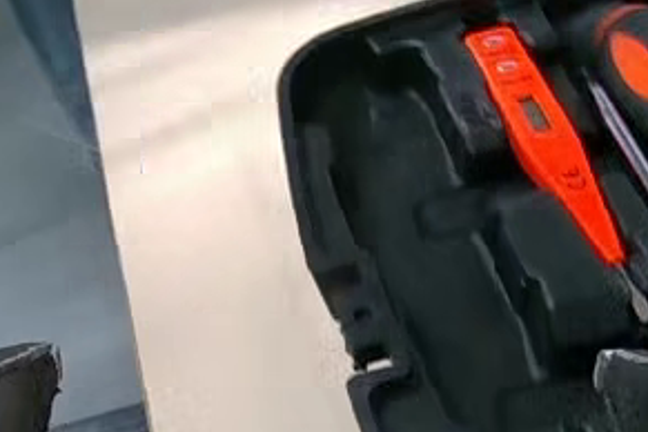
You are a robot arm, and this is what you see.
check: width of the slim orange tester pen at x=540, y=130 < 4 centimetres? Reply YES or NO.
YES
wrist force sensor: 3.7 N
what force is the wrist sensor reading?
3.7 N
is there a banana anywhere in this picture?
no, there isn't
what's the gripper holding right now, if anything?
nothing
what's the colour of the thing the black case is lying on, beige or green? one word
beige
